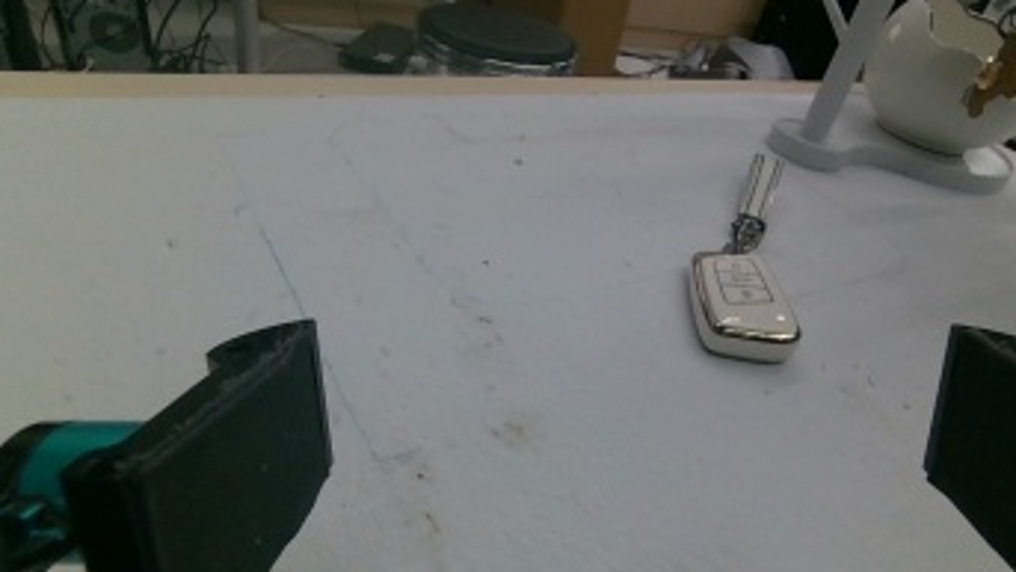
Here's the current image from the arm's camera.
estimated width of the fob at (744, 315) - 4.0 cm
